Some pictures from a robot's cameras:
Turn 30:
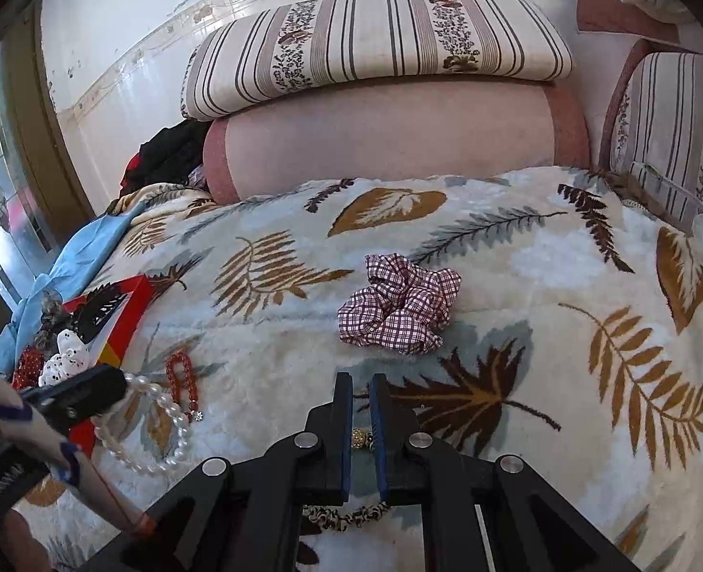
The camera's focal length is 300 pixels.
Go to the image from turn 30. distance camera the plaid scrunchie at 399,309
about 0.205 m

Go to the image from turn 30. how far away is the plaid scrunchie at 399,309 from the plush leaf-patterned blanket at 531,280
about 0.130 m

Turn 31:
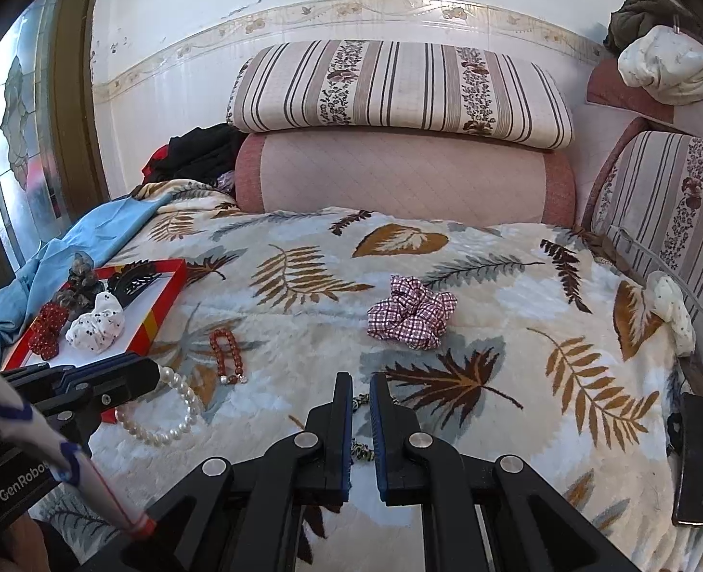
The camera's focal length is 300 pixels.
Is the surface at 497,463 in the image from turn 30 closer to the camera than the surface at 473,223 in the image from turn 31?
yes

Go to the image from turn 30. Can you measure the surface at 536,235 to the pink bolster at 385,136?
about 0.309 m

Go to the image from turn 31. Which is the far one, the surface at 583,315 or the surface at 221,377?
the surface at 583,315

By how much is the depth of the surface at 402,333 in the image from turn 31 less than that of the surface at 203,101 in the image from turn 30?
0.165 m

